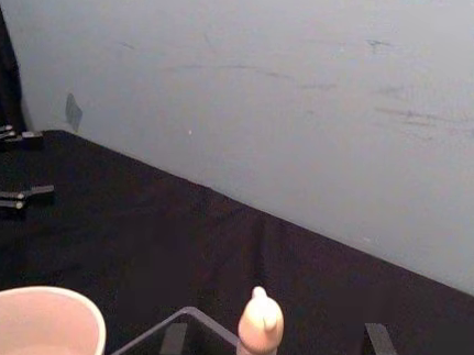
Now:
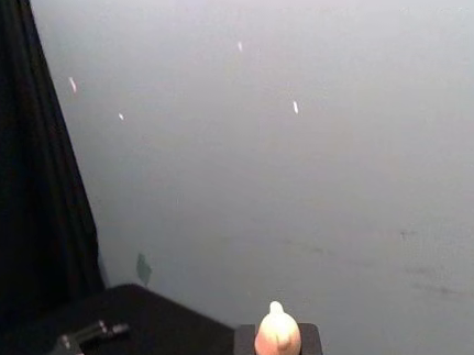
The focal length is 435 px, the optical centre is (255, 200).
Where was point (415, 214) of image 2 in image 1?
[392, 20]
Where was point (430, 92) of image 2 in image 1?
out of view
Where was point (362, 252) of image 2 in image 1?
[323, 73]
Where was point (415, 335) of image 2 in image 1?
[367, 169]
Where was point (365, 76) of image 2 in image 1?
out of view
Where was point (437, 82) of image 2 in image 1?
out of view
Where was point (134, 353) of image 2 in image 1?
[56, 189]
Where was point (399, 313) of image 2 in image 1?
[354, 145]
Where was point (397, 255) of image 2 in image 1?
[363, 74]
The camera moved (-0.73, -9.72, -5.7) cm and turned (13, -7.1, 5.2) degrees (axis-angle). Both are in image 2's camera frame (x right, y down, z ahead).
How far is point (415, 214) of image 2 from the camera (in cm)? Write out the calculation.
In image 1: (392, 20)
Lens distortion: small
Without the rotation = (392, 20) rotated by (-13, 7.1, -5.2) degrees = (430, 109)
Parallax in y = 109 − 214 = -105 px
Pixels from centre = 109 − 200 = -91 px
Depth = (focal length × move down − pixels from centre × move ahead) / parallax = (435 × (-9.72) − (-91) × (-5.7)) / (-105) = (-4228.2 − 518.7) / (-105) = -4746.9 / (-105) = 45.2 cm
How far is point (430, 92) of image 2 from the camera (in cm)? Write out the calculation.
In image 1: out of view, so can't triangulate
Estimated depth ≈ 39.8 cm
